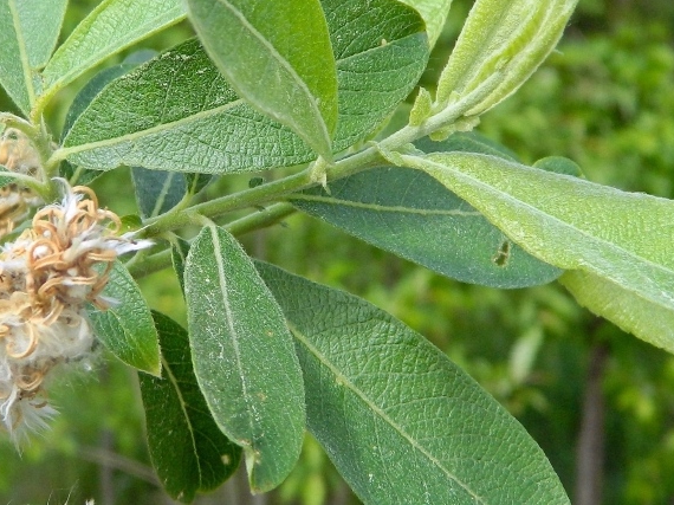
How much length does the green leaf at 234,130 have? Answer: I'd guess 4 centimeters.
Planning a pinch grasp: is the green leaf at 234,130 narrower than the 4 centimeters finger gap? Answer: yes
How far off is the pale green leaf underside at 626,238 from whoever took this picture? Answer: 17 centimeters, roughly.
